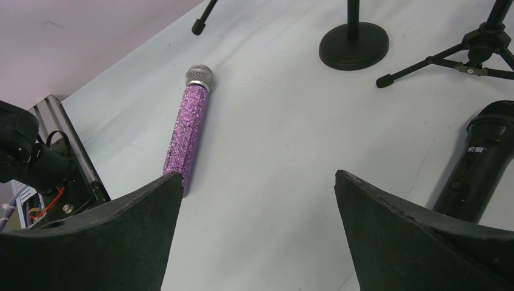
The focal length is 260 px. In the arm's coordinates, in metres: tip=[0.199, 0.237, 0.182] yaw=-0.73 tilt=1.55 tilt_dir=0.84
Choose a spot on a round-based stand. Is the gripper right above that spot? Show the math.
Round-based stand: at (347, 54)
Where the gripper would land: (304, 256)
Gap right in the picture ≈ 0.105 m
Gap up in the picture ≈ 0.291 m
Picture right, in the arm's axes = (cos(yaw), sin(yaw)) = (cos(-0.73), sin(-0.73)) = (0.745, -0.667)
Picture up, in the arm's axes = (-sin(yaw), cos(yaw)) = (0.667, 0.745)
Move = gap right × picture right + gap up × picture up = 0.105 × (0.745, -0.667) + 0.291 × (0.667, 0.745) = (0.272, 0.147) m
New position = tip + move = (0.199, 0.237) + (0.272, 0.147) = (0.471, 0.384) m
Distance to move = √(0.272² + 0.147²) = 0.309 m
Lined up (within 0.02 m)? 0.309 ≥ 0.02, so no
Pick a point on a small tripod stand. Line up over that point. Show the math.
Small tripod stand: at (486, 42)
Where the gripper would land: (304, 256)
Gap right in the picture ≈ 0.239 m
Gap up in the picture ≈ 0.194 m
Picture right, in the arm's axes = (cos(yaw), sin(yaw)) = (cos(-0.73), sin(-0.73)) = (0.745, -0.667)
Picture up, in the arm's axes = (-sin(yaw), cos(yaw)) = (0.667, 0.745)
Move = gap right × picture right + gap up × picture up = 0.239 × (0.745, -0.667) + 0.194 × (0.667, 0.745) = (0.307, -0.015) m
New position = tip + move = (0.199, 0.237) + (0.307, -0.015) = (0.506, 0.222) m
Distance to move = √(0.307² + (-0.015)²) = 0.307 m
Lined up before moving (within 0.02 m)? 0.307 ≥ 0.02, so no
